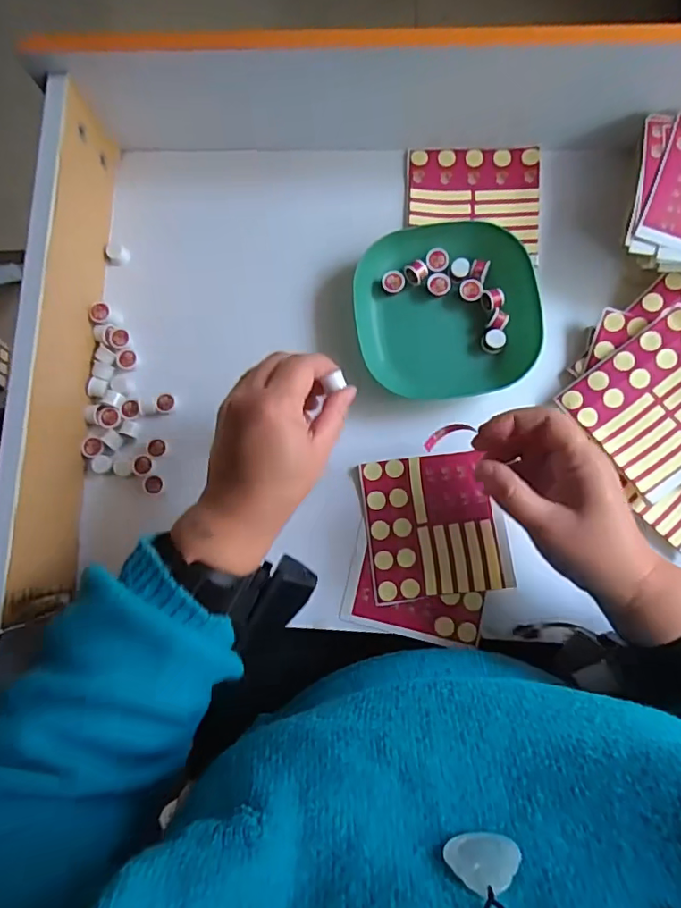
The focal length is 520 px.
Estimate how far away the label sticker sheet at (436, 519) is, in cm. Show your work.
Edges: (429, 454), (449, 595)
Physical size ≈ 10.8 cm
Apparent size = √((449 − 429)² + (595 − 454)²) = 142 px
Distance = focal length × physical size / apparent size = 520 × 10.8 / 142 = 39.5 cm
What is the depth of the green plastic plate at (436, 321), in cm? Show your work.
Edges: (352, 310), (542, 310)
Physical size ≈ 14.8 cm
Apparent size = 542 − 352 = 190 px
Distance = focal length × physical size / apparent size = 520 × 14.8 / 190 = 40.5 cm
